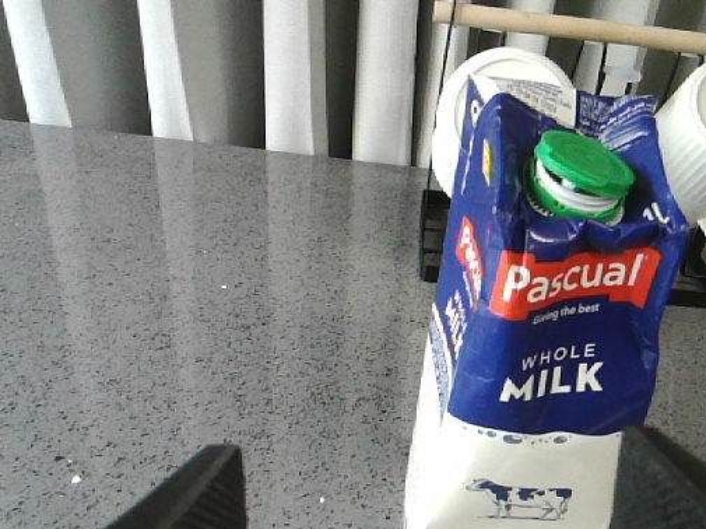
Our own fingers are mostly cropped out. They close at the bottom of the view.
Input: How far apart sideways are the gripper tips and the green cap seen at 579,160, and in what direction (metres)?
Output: 0.040 right
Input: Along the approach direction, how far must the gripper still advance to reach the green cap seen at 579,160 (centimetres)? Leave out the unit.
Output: 10.2
